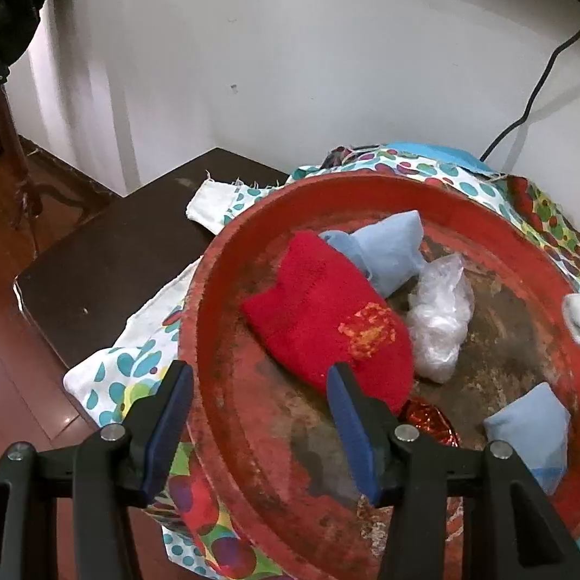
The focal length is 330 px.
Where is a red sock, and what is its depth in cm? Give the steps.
Position in the image: (320, 316)
Endpoints: (302, 380), (373, 289)
Size in pixels = √((373 - 302)² + (380 - 289)²) = 115 px
Real size ≈ 5.9 cm
Distance from the camera = focal length × real size / size in pixels = 330 × 5.9 / 115 = 16.9 cm
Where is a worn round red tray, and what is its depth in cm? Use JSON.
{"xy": [269, 451], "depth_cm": 15.6}
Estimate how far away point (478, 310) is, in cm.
22.6
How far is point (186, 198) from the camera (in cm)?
54.1
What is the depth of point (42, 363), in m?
0.785
